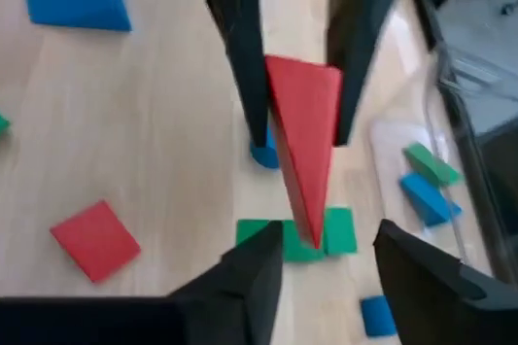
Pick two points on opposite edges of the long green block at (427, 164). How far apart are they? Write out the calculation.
Physical size ≈ 6.3 cm
Edge pixels: (406, 147), (452, 184)
Size in pixels = √((452 − 406)² + (184 − 147)²) = 59 px
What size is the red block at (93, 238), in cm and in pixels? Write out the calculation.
Physical size ≈ 3.8 cm
Edge pixels: (76, 215), (117, 268)
Size in pixels = √((117 − 76)² + (268 − 215)²) = 67 px
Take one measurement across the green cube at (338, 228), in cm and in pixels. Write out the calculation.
Physical size ≈ 3.9 cm
Edge pixels: (336, 207), (341, 254)
Size in pixels = √((341 − 336)² + (254 − 207)²) = 47 px
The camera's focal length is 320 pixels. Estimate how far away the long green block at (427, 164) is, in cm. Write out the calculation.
Distance = focal length × physical size / size in pixels = 320 × 6.3 / 59 = 34.2 cm
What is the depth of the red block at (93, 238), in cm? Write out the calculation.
Distance = focal length × physical size / size in pixels = 320 × 3.8 / 67 = 18.1 cm
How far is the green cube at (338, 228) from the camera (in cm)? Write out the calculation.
Distance = focal length × physical size / size in pixels = 320 × 3.9 / 47 = 26.6 cm
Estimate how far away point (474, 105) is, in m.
0.419
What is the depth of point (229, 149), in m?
0.262
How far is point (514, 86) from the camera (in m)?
0.351
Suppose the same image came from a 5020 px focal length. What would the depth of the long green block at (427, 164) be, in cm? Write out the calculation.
Distance = focal length × physical size / size in pixels = 5020 × 6.3 / 59 = 536.0 cm
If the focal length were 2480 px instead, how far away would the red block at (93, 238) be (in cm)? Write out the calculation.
Distance = focal length × physical size / size in pixels = 2480 × 3.8 / 67 = 140.7 cm
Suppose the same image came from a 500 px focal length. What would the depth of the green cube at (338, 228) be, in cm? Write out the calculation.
Distance = focal length × physical size / size in pixels = 500 × 3.9 / 47 = 41.5 cm
